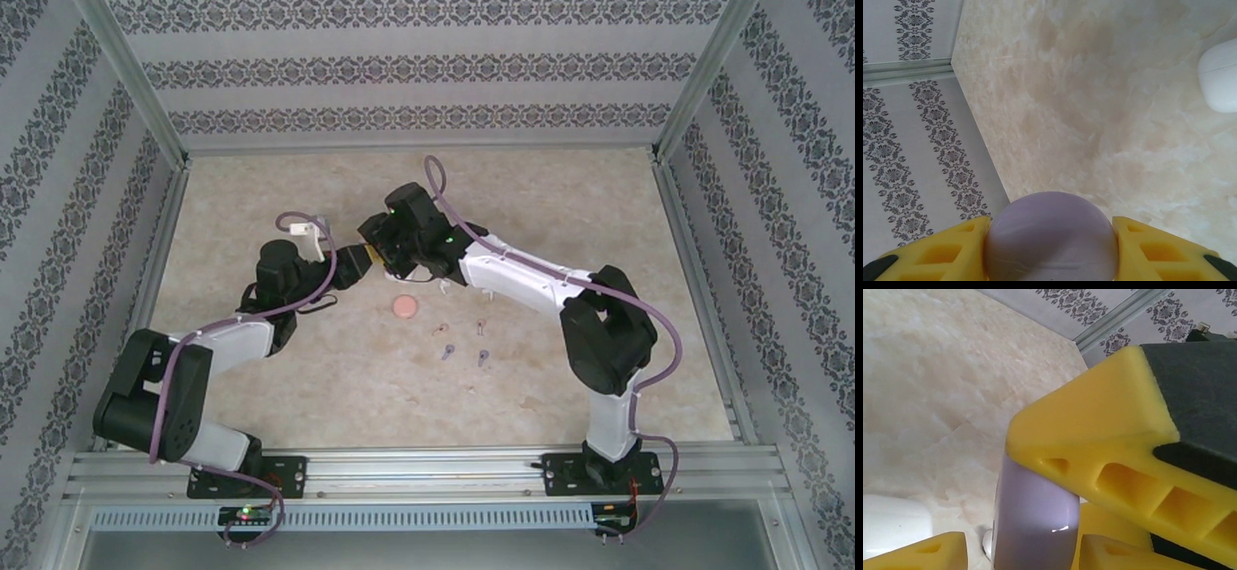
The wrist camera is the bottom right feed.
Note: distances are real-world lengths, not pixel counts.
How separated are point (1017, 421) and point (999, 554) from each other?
3.3 cm

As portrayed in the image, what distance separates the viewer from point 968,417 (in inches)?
13.69

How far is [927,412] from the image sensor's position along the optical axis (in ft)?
0.994

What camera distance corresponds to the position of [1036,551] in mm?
75

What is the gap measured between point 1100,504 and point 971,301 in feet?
1.570

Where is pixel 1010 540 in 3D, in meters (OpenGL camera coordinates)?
(-0.009, -0.026, -0.076)

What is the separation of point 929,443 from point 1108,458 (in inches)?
9.95

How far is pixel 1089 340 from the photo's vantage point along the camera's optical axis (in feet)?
2.804

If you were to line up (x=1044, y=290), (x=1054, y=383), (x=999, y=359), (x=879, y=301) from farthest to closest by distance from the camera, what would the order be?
(x=1044, y=290), (x=1054, y=383), (x=999, y=359), (x=879, y=301)

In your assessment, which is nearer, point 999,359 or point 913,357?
point 913,357

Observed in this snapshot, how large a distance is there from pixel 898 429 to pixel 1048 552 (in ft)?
0.755

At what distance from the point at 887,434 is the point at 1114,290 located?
644 millimetres

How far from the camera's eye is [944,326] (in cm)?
39.5

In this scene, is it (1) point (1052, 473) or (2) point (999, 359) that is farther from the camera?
(2) point (999, 359)

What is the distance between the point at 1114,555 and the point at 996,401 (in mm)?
344

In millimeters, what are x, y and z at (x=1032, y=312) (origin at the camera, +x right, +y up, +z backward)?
(-38, 248, -692)

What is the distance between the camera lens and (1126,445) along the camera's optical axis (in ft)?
0.201

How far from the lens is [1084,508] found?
133 millimetres

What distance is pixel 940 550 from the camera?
0.077 m

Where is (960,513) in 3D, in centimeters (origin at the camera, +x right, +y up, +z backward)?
(-7.8, -7.3, -27.6)

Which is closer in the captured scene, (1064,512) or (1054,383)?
(1064,512)

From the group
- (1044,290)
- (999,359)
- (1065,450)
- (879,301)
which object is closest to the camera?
(1065,450)

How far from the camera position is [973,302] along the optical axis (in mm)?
486
